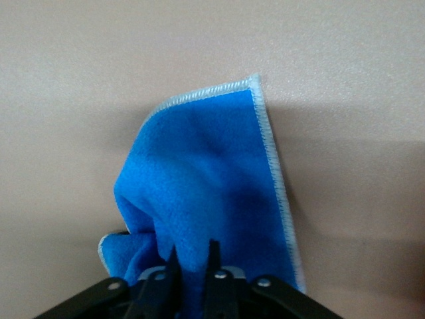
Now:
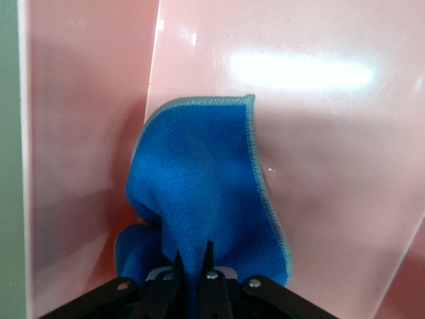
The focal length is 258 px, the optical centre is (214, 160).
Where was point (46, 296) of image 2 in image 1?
out of view
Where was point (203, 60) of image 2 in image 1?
out of view
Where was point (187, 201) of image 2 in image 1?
moved
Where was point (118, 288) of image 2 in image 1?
on the gripper
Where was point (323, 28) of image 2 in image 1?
out of view
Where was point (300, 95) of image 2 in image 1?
out of view
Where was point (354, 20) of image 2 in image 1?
out of view
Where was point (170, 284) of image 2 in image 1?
on the gripper
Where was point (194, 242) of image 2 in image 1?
moved
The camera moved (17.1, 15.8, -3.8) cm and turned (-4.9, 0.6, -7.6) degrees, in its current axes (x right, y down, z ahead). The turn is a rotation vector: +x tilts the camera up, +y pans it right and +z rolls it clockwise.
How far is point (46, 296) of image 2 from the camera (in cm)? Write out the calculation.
In image 1: out of view, so can't triangulate
Depth by eye: about 16.4 cm
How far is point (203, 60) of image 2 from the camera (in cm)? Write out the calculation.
In image 1: out of view, so can't triangulate
Depth by eye: about 19.1 cm
